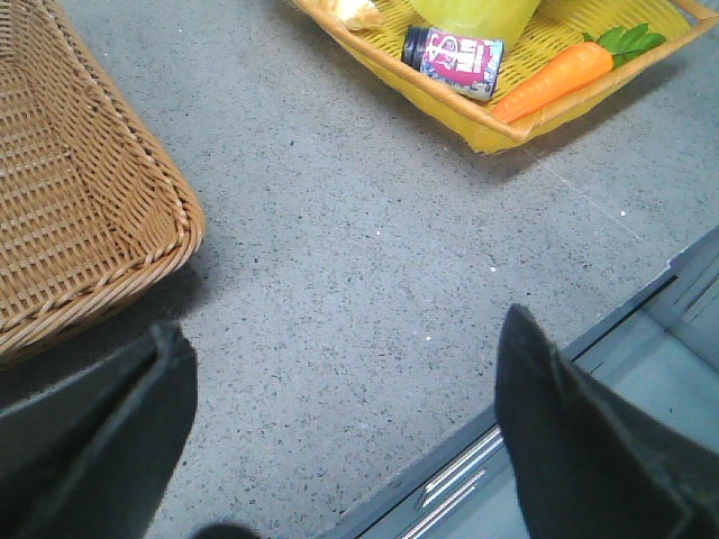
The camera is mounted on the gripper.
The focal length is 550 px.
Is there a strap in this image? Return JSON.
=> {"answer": false}
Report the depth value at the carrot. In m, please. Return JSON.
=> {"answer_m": 0.436}
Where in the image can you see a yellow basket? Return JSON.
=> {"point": [393, 67]}
